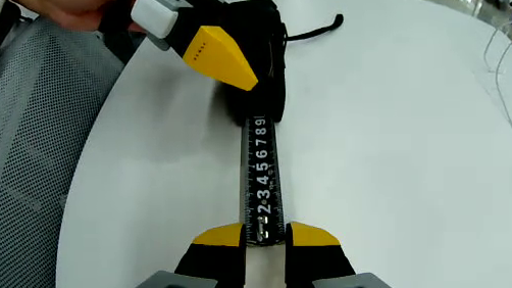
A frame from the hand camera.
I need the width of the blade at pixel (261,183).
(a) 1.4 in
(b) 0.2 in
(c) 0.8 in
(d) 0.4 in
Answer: c
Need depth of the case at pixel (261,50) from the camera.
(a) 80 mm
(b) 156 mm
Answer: b
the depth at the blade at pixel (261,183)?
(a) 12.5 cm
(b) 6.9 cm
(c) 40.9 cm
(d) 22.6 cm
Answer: a
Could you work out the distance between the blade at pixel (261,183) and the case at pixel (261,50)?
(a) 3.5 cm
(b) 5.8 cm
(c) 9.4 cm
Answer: c
